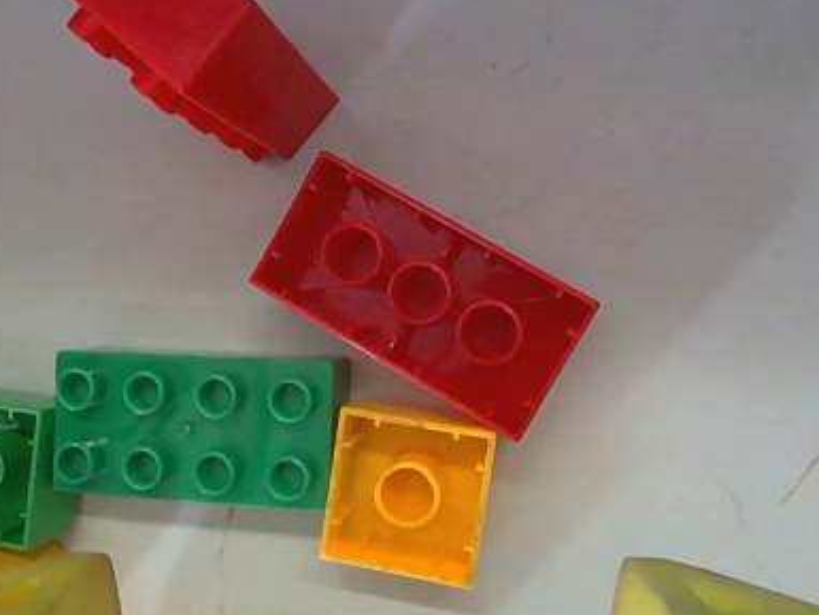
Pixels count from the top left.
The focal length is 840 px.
Q1. Where, right or left, would the green eight-stud brick located at 201,426 be in a left-right mirrored copy of the picture?
A1. right

Q2. Would moving the gripper leftward in the image take it from the small orange brick located at 409,494 toward the green eight-stud brick located at 201,426?
A2. yes

Q3. Would swinging the camera left bring the red sloped brick located at 196,26 closer to the middle of the image?
A3. yes

Q4. Would moving the gripper leftward in the image take it from the small orange brick located at 409,494 toward the red sloped brick located at 196,26?
A4. yes

